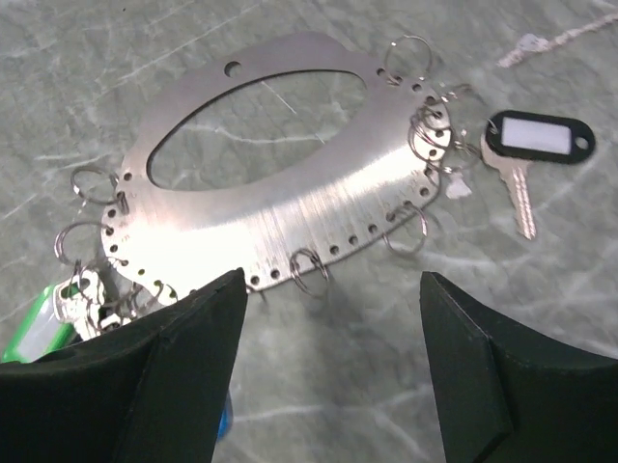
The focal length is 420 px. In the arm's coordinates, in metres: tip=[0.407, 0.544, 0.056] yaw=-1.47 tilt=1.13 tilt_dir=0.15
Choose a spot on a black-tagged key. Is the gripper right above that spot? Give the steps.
Black-tagged key: at (527, 135)
Going straight down, the gripper lands at: (345, 293)
Gap right in the image ≈ 0.084 m
Gap up in the image ≈ 0.070 m
Image right, in the arm's axes = (cos(yaw), sin(yaw)) = (cos(-1.47), sin(-1.47)) = (0.101, -0.995)
Image up, in the arm's axes = (-sin(yaw), cos(yaw)) = (0.995, 0.101)
Move = gap right × image right + gap up × image up = 0.084 × (0.101, -0.995) + 0.070 × (0.995, 0.101) = (0.078, -0.077) m
Goal = tip + move = (0.407, 0.544) + (0.078, -0.077) = (0.485, 0.467) m
Length of the move = √(0.078² + (-0.077)²) = 0.110 m
Lined up (within 0.02 m)? 0.110 ≥ 0.02, so no
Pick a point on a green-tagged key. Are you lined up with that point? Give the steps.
Green-tagged key: at (44, 335)
Going straight down, the gripper lands at: (345, 293)
Gap right in the image ≈ -0.136 m
Gap up in the image ≈ -0.017 m
Image right, in the arm's axes = (cos(yaw), sin(yaw)) = (cos(-1.47), sin(-1.47)) = (0.101, -0.995)
Image up, in the arm's axes = (-sin(yaw), cos(yaw)) = (0.995, 0.101)
Move = gap right × image right + gap up × image up = -0.136 × (0.101, -0.995) + (-0.017) × (0.995, 0.101) = (-0.031, 0.134) m
Goal = tip + move = (0.407, 0.544) + (-0.031, 0.134) = (0.376, 0.678) m
Length of the move = √((-0.031)² + 0.134²) = 0.138 m
Lined up (within 0.02 m)? 0.138 ≥ 0.02, so no
